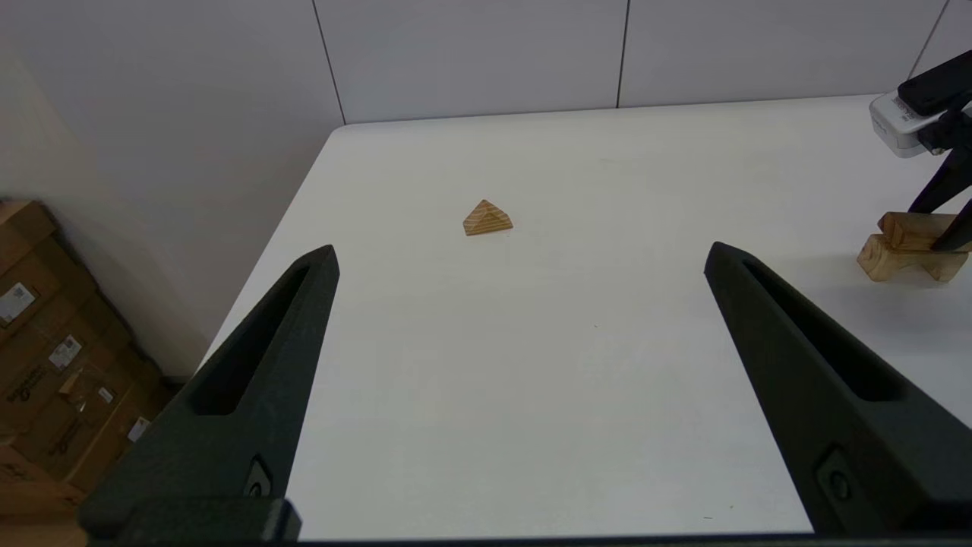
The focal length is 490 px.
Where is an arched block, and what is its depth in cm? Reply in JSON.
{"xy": [896, 257], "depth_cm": 39.2}
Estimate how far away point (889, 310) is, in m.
0.39
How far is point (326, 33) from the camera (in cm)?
63.8
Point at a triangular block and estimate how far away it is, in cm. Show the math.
Pixel: (488, 218)
Edges: (463, 221), (505, 212)
Size in the image = sqrt((505 - 463)^2 + (221 - 212)^2) = 43 px
True size ≈ 4.3 cm
Depth = focal length * true size / size in the image = 490 * 4.3 / 43 = 49.0 cm
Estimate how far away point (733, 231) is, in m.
0.48
